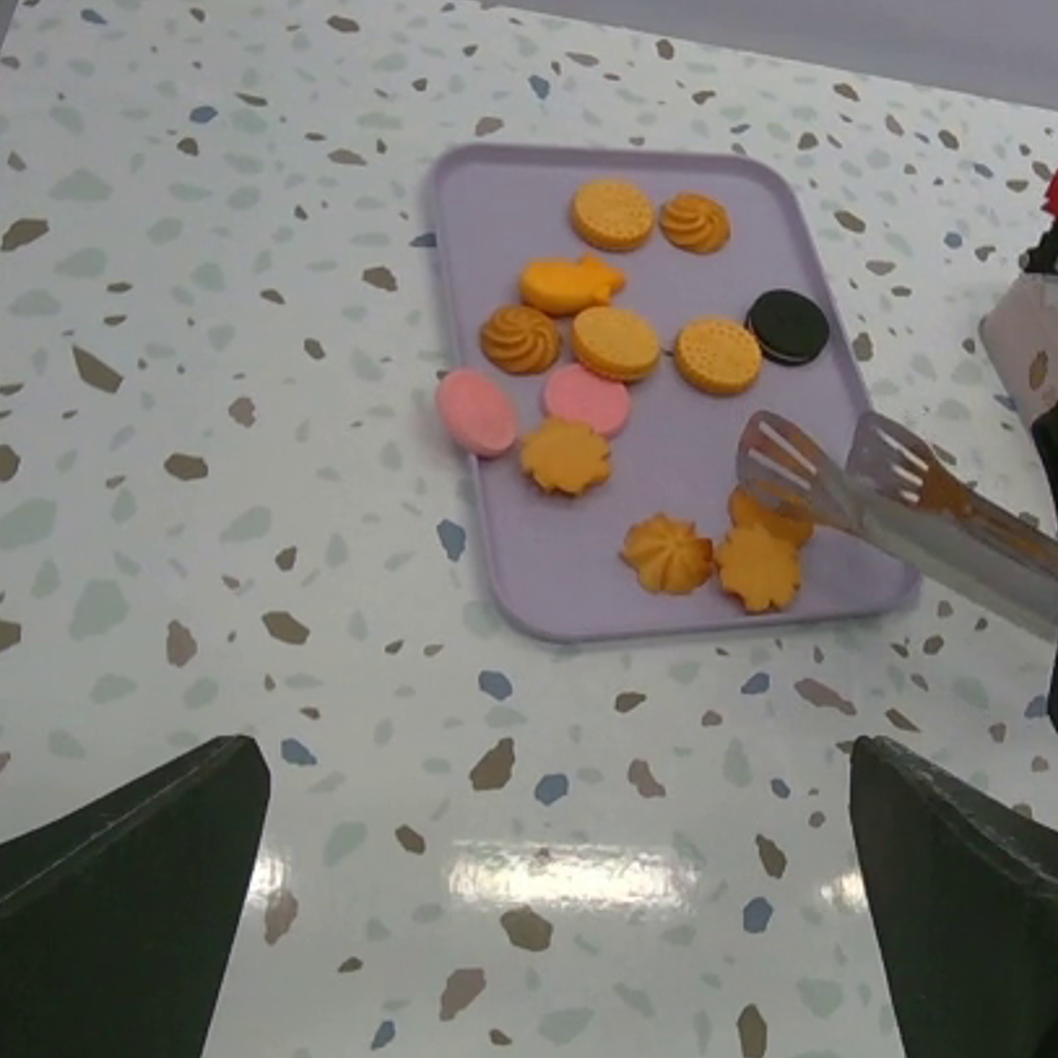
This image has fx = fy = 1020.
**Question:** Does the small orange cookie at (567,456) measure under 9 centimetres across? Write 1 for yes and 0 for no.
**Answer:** 1

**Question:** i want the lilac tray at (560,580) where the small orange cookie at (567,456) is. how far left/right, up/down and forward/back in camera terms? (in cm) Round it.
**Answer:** 0 centimetres right, 6 centimetres up and 1 centimetre forward

